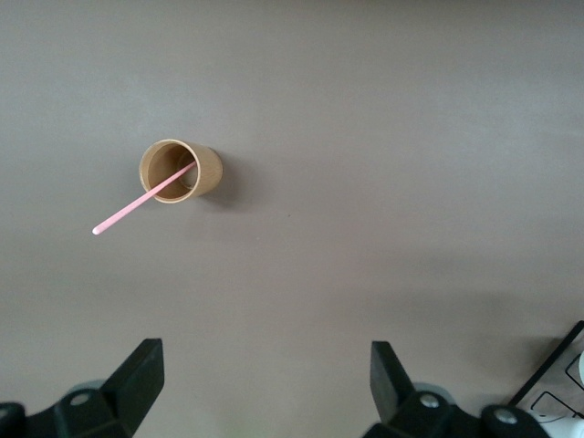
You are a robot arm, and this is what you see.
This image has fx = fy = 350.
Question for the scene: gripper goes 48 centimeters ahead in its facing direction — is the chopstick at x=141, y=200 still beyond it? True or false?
false
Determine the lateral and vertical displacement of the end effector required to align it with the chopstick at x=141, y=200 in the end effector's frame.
175 millimeters to the left, then 53 millimeters up
